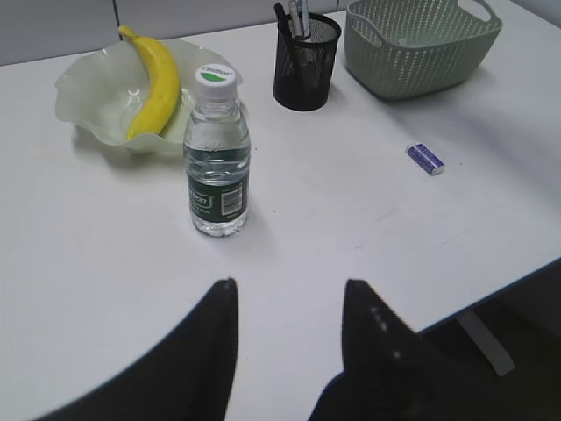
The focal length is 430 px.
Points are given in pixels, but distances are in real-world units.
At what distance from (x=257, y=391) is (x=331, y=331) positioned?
0.081m

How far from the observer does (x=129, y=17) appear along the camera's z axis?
0.647m

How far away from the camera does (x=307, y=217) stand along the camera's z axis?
0.460m

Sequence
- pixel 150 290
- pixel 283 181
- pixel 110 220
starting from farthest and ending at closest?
pixel 283 181, pixel 110 220, pixel 150 290

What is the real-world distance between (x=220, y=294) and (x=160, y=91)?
0.469 meters

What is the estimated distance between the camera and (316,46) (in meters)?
0.525

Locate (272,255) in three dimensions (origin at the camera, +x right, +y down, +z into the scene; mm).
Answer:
(-8, 61, 423)

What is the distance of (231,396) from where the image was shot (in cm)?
33.2

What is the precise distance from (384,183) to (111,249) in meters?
0.304

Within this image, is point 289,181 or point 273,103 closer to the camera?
point 289,181

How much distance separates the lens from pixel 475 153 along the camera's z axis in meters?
0.555

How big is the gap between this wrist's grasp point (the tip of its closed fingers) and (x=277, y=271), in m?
0.293

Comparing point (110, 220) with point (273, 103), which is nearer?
point (110, 220)

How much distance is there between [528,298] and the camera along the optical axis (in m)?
1.261

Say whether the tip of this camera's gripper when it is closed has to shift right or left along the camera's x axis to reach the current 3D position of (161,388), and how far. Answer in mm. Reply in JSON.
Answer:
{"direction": "left", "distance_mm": 22}

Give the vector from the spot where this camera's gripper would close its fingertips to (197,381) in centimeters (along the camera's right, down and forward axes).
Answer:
(-1.7, -0.3, -4.6)

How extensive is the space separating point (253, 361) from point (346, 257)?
0.137 meters

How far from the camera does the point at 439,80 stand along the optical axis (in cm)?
61.6

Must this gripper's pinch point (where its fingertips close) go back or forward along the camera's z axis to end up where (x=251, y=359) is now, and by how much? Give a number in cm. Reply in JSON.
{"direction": "forward", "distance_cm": 23.3}

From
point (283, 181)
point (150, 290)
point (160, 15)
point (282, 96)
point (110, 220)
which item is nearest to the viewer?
point (150, 290)

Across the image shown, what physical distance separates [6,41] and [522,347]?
1.320m

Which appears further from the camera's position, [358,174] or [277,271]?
[358,174]

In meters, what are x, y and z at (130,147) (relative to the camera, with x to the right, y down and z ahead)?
(-0.164, -0.050, 0.471)

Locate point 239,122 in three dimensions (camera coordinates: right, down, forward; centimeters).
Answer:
(-3.4, -5.9, 35.4)

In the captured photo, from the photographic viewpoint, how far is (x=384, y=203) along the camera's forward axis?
483 mm

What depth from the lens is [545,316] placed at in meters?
1.226

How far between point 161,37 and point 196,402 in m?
0.703
